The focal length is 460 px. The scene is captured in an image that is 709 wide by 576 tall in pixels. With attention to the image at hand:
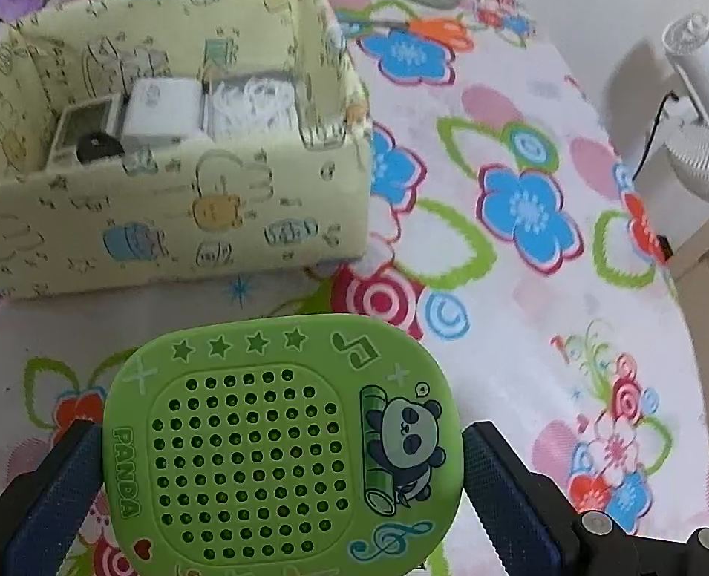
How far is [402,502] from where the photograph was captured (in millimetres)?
104

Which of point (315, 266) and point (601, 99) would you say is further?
point (601, 99)

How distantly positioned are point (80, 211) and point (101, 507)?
0.139 meters

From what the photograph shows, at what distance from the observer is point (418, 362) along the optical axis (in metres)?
0.116

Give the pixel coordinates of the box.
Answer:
(154, 231)

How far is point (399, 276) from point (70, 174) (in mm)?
174

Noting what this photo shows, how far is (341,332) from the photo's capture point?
4.54 inches

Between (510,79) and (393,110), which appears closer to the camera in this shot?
(393,110)

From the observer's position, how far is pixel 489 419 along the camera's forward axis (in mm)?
224

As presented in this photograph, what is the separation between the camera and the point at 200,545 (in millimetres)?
93

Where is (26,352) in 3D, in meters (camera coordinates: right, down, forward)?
(-0.177, 0.035, 0.201)

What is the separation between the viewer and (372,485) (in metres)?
0.104

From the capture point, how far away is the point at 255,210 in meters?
0.183

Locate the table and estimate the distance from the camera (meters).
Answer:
(548, 128), 0.337 meters

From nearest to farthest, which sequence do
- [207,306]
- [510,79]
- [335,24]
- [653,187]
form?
[335,24], [207,306], [510,79], [653,187]

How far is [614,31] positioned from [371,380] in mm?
766

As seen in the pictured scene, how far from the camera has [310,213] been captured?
193 mm

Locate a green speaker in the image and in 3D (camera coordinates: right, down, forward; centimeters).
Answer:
(281, 454), at (-1.7, 4.1, 10.5)

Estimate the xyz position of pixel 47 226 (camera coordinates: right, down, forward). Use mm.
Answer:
(-127, -27, 158)

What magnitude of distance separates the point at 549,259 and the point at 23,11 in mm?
562
